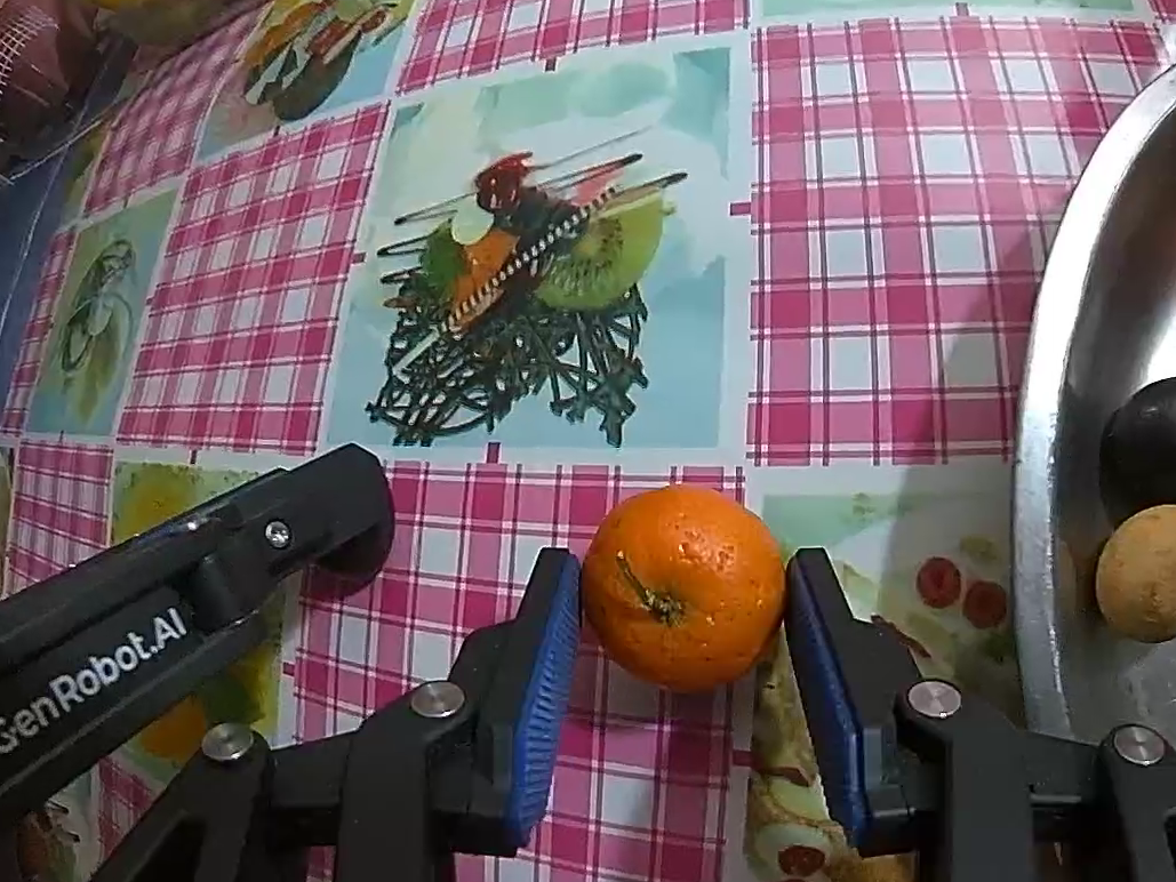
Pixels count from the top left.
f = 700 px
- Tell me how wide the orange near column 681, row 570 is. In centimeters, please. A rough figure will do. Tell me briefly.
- The orange near column 681, row 570 is roughly 3 centimeters across.
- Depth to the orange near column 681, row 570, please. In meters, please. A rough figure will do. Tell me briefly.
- Looking through the camera, the orange near column 681, row 570 is about 0.11 meters away.
